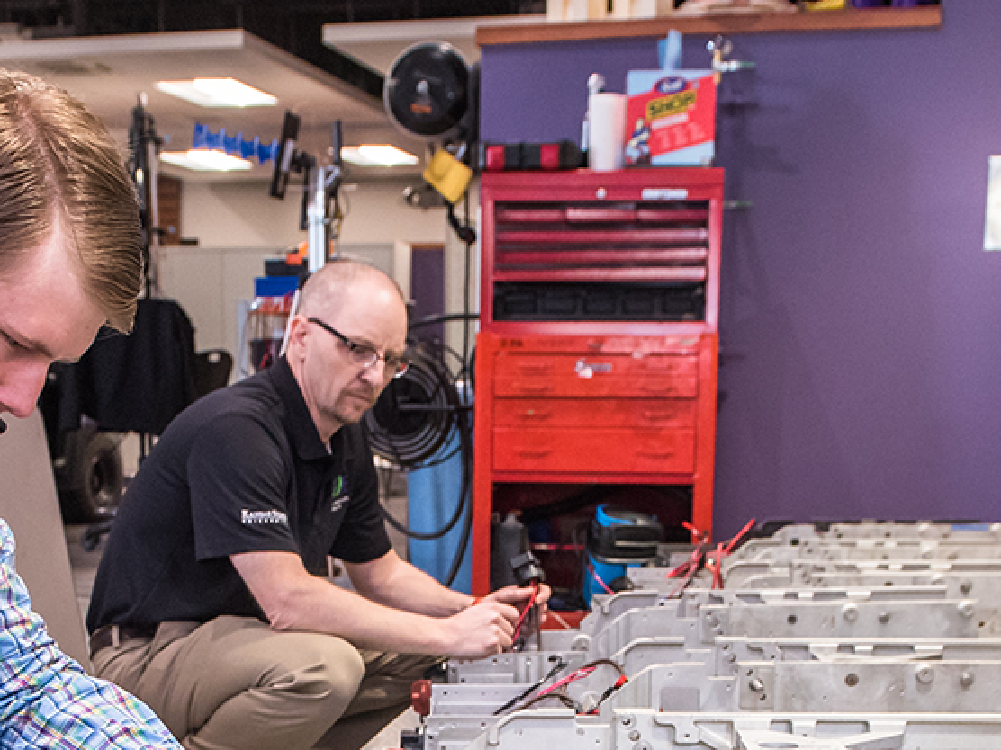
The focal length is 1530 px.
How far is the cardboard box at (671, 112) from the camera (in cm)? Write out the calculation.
Edge pixels: (671, 69), (671, 166)
Physical span ≈ 27.0 cm
Apparent span = 166 - 69 = 97 px
Distance = focal length * physical span / apparent span = 1530 * 27.0 / 97 = 425.9 cm
